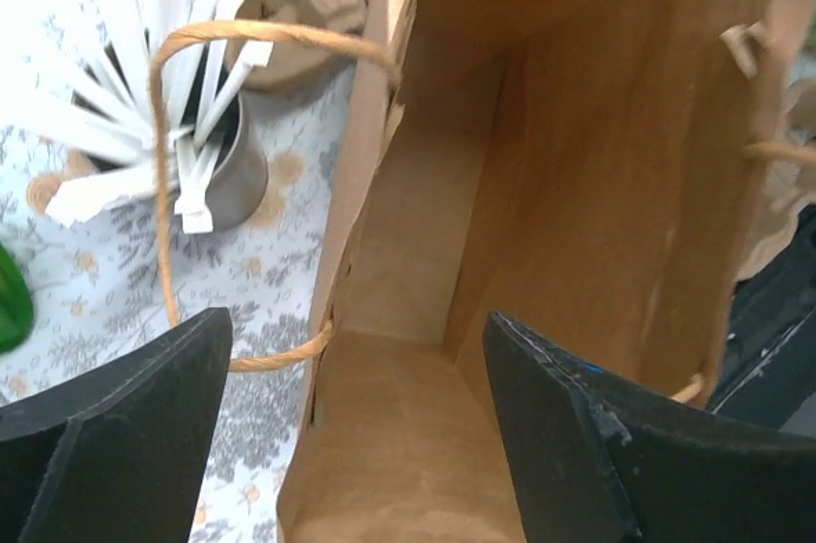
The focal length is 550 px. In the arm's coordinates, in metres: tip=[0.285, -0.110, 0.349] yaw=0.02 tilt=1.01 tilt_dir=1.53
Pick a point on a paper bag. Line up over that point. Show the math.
Paper bag: pixel (567, 128)
Spot straight below the gripper: (324, 324)
Error right in the picture ≈ 0.138 m
Error up in the picture ≈ 0.116 m
Picture right, in the arm's axes = (cos(yaw), sin(yaw)) = (cos(0.02), sin(0.02)) = (1.000, 0.020)
Picture up, in the arm's axes = (-sin(yaw), cos(yaw)) = (-0.020, 1.000)
Move = error right · picture right + error up · picture up = 0.138 · (1.000, 0.020) + 0.116 · (-0.020, 1.000) = (0.136, 0.119) m
New position = tip + move = (0.285, -0.110) + (0.136, 0.119) = (0.421, 0.009) m
Distance to move = √(0.136² + 0.119²) = 0.181 m
Lined up to begin with (within 0.02 m)? 0.181 ≥ 0.02, so no
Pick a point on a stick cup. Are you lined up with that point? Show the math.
Stick cup: pixel (227, 176)
Spot straight below the gripper: (324, 324)
Error right in the picture ≈ -0.066 m
Error up in the picture ≈ 0.092 m
Picture right, in the arm's axes = (cos(yaw), sin(yaw)) = (cos(0.02), sin(0.02)) = (1.000, 0.020)
Picture up, in the arm's axes = (-sin(yaw), cos(yaw)) = (-0.020, 1.000)
Move = error right · picture right + error up · picture up = -0.066 · (1.000, 0.020) + 0.092 · (-0.020, 1.000) = (-0.068, 0.091) m
New position = tip + move = (0.285, -0.110) + (-0.068, 0.091) = (0.217, -0.019) m
Distance to move = √((-0.068)² + 0.091²) = 0.114 m
Lined up (within 0.02 m)? 0.114 ≥ 0.02, so no
